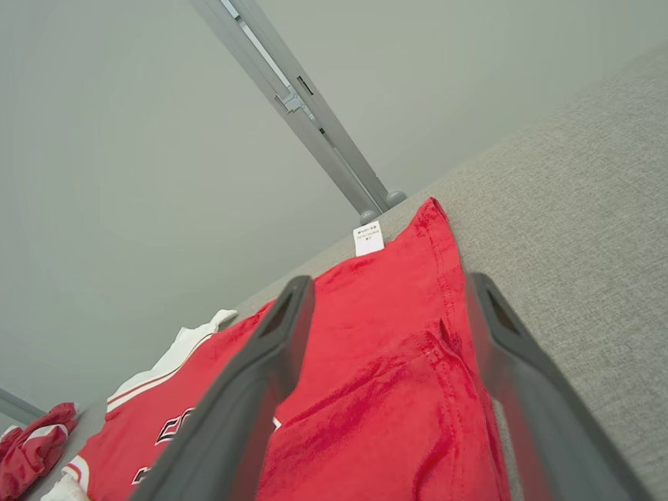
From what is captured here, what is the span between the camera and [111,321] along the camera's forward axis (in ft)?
2.631

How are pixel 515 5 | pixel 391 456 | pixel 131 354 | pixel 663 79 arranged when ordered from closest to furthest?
1. pixel 391 456
2. pixel 663 79
3. pixel 515 5
4. pixel 131 354

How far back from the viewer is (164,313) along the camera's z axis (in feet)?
2.554

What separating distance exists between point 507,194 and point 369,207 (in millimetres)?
338

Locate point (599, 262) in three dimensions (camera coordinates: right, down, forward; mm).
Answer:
(140, 7, 185)

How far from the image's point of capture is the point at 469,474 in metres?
0.143

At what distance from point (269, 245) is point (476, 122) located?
388 mm

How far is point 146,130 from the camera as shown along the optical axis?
59.4cm

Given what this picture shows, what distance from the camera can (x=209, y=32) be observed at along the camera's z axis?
1.703ft

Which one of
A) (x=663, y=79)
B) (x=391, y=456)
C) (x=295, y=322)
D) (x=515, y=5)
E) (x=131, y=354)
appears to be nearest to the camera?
(x=295, y=322)

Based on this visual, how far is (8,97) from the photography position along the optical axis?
57.9 cm

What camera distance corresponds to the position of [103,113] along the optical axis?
587 millimetres

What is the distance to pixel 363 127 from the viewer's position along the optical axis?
1.800 feet

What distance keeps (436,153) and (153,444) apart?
491mm

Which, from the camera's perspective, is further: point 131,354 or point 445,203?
point 131,354

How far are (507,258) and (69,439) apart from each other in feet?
1.849

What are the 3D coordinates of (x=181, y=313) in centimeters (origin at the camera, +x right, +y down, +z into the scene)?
(-29.4, 12.3, 77.4)

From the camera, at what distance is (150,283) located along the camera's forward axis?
0.744m

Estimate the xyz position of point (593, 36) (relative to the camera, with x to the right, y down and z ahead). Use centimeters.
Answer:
(33.9, -28.1, 45.9)

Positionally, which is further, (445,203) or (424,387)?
(445,203)

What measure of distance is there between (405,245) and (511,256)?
9.6 cm

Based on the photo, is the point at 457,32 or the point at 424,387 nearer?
the point at 424,387

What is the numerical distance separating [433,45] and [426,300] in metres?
0.396
